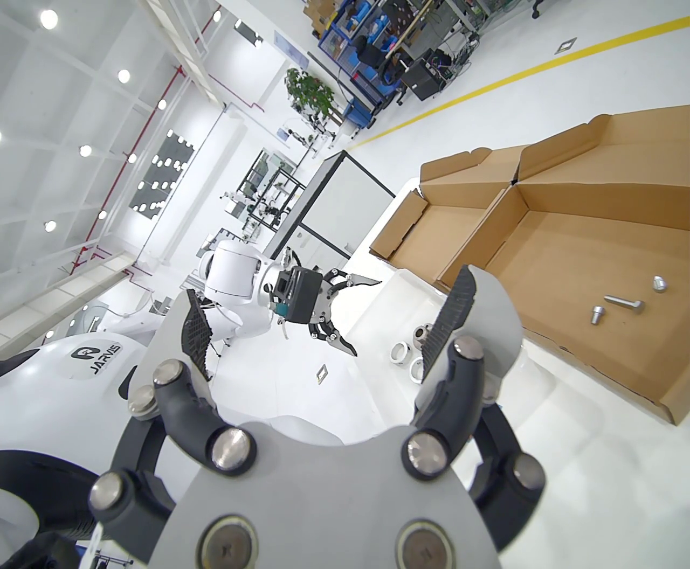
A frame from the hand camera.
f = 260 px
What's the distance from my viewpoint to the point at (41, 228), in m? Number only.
3.84
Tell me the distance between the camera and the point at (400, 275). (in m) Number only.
0.53
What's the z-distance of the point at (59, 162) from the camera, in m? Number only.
3.49
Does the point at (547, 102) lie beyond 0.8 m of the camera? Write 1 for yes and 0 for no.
1
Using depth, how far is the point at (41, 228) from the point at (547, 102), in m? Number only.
6.45
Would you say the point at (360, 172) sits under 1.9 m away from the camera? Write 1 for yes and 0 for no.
1
